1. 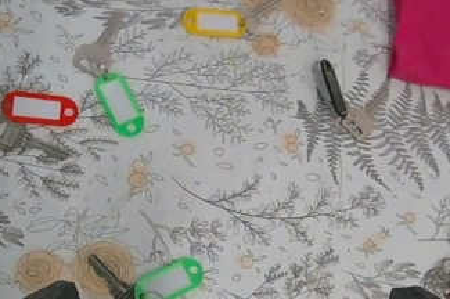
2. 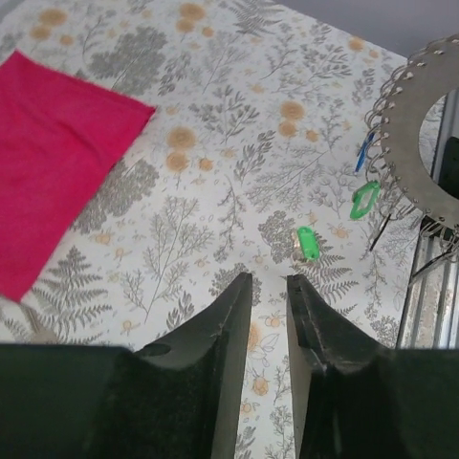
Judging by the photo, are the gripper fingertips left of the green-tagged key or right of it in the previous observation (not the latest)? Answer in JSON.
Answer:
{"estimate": "right"}
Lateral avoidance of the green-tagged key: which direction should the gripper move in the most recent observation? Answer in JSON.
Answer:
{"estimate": "left"}
